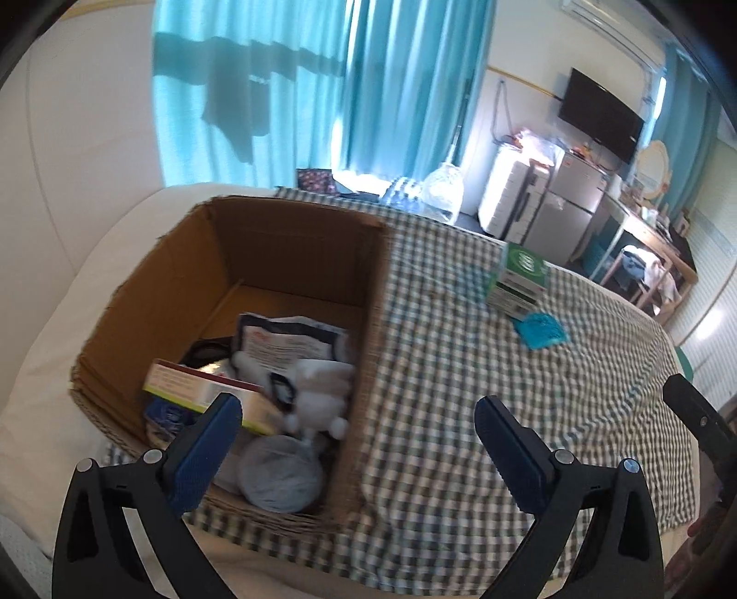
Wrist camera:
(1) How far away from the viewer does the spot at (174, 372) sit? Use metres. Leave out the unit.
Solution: 0.195
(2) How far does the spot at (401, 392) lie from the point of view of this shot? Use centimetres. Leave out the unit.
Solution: 32.0
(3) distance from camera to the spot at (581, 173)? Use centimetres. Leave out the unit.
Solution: 115.1
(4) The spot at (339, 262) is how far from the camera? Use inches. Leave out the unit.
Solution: 12.9
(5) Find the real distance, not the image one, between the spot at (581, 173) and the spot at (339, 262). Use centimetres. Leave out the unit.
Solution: 180.3
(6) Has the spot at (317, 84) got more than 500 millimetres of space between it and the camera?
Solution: yep
